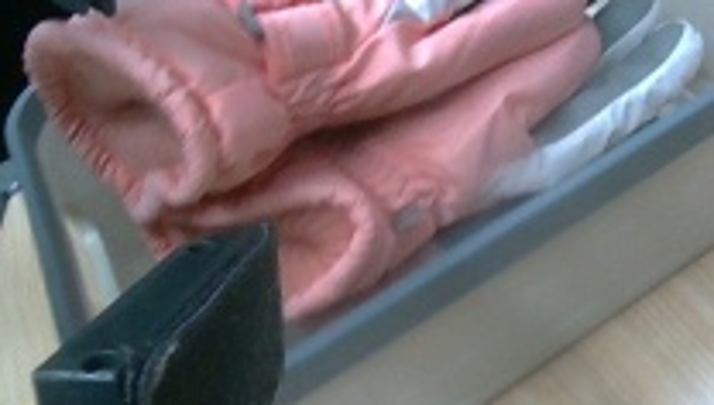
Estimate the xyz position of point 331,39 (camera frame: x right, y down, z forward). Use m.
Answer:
(-0.006, -0.043, 0.206)

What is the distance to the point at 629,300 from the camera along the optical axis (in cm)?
25.3

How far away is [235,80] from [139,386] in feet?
0.436

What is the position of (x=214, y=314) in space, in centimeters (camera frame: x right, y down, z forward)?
(-1.3, 1.1, 7.6)

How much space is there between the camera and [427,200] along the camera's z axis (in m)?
0.230

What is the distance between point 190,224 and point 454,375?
0.088 metres

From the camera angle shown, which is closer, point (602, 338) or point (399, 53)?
point (399, 53)

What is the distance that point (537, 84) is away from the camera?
0.787 ft

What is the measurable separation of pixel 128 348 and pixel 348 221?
143 millimetres

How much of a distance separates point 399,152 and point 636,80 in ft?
0.320

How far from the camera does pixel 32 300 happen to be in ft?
1.199

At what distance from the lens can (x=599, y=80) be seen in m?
0.265

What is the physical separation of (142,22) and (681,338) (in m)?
0.192

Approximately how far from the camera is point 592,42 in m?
0.250

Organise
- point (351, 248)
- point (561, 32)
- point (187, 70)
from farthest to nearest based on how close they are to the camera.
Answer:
point (561, 32), point (351, 248), point (187, 70)

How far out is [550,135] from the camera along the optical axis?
0.255 m

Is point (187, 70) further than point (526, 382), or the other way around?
point (526, 382)

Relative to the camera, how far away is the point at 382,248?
0.211 metres

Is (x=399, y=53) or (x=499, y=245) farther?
(x=399, y=53)

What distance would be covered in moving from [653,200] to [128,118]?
148mm

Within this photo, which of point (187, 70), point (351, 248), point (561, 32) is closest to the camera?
point (187, 70)

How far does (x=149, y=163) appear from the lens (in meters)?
0.202

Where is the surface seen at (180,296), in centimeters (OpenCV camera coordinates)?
(-1.7, 0.9, 7.6)
